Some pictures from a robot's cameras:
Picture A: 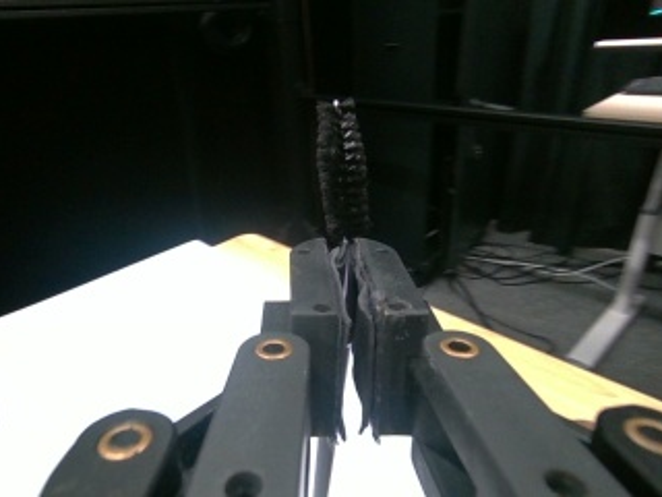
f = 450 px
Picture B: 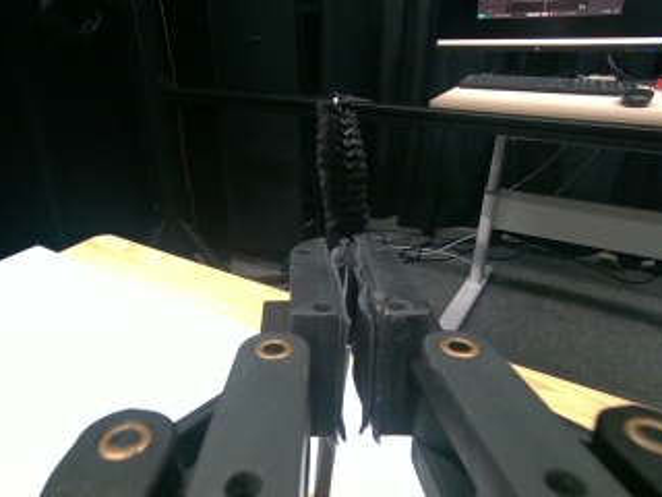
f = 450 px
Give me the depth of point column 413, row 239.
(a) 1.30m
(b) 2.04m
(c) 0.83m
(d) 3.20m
(b)
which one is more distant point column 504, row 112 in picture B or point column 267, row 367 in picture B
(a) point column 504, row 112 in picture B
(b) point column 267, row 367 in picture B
(a)
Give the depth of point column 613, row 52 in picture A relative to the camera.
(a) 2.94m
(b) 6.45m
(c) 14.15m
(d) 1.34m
(d)
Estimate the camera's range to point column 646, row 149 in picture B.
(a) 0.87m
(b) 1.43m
(a)
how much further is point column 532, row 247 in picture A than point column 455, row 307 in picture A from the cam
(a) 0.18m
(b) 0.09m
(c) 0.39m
(c)
